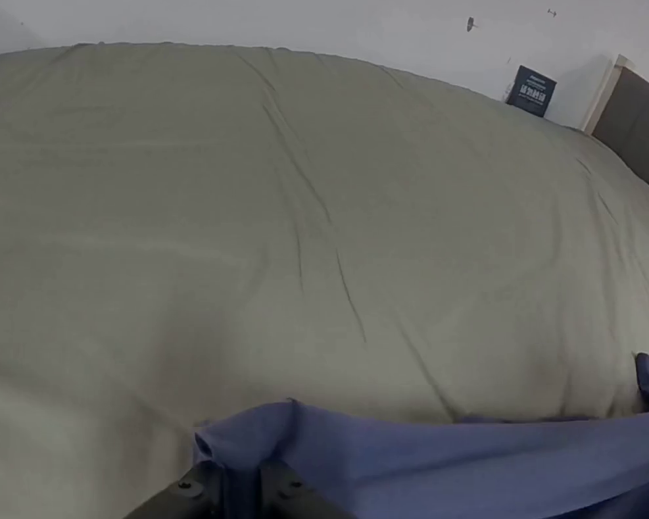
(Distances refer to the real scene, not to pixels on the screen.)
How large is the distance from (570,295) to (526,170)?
306mm

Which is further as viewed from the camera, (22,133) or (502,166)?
(502,166)

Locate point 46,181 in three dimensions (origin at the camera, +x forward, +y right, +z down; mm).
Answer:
(310, -282, -91)

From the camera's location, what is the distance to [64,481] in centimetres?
14.7

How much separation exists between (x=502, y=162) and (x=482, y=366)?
17.31 inches

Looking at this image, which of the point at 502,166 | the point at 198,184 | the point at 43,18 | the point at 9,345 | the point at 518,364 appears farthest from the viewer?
the point at 43,18

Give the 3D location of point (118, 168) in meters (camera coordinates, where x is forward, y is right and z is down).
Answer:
(0.346, -0.212, -0.102)

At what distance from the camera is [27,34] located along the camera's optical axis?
2.318 ft

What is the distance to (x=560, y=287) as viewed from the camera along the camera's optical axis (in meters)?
0.396

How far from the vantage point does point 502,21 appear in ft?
3.071

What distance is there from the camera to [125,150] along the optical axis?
14.65 inches

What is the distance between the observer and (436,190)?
1.496 ft

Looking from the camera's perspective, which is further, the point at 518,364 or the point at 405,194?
the point at 405,194

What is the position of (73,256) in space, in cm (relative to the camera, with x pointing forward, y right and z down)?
(25.5, -20.1, -0.7)

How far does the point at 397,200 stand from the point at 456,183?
0.126 m

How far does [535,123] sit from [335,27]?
0.609m

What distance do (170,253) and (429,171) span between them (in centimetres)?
35.5

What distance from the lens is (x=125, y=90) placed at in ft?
1.641

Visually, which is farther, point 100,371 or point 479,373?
point 479,373

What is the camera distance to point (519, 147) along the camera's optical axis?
70.2 centimetres

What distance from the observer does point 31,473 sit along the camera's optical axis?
142mm

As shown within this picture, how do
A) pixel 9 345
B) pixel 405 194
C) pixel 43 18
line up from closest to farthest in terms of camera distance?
1. pixel 9 345
2. pixel 405 194
3. pixel 43 18

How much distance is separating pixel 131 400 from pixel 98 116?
0.409m
